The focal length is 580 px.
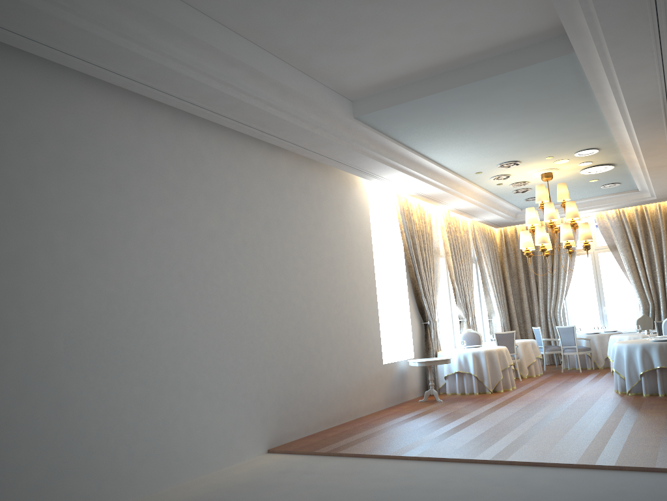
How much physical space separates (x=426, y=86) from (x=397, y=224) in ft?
15.7

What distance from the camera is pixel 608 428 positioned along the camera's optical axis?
696cm

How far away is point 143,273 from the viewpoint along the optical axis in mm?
6081

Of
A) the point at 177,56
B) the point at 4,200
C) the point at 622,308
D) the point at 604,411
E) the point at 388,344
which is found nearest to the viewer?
the point at 4,200

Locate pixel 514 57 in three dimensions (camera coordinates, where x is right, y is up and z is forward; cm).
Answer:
(216, 230, 689)

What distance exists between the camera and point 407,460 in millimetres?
6327

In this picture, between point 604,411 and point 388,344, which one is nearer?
point 604,411

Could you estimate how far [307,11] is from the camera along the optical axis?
18.7 feet

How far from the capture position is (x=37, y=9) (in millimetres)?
4456

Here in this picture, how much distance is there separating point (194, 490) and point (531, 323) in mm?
12837

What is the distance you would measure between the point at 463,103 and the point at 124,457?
19.4 ft

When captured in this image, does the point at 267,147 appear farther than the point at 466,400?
No

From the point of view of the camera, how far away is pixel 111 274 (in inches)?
226

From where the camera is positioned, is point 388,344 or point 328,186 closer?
point 328,186

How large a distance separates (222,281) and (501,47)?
4.35 meters

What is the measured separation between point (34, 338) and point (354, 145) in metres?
5.14

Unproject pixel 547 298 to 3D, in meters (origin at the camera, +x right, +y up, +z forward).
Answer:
(6.05, -1.35, 16.33)

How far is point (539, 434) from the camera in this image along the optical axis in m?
6.95

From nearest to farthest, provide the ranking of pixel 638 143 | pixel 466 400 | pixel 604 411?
1. pixel 604 411
2. pixel 638 143
3. pixel 466 400

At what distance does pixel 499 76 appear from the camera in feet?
23.1

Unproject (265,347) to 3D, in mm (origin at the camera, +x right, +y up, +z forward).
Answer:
(-898, -1276, 7623)

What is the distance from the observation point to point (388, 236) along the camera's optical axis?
39.6 feet

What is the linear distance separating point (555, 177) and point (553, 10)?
22.8ft
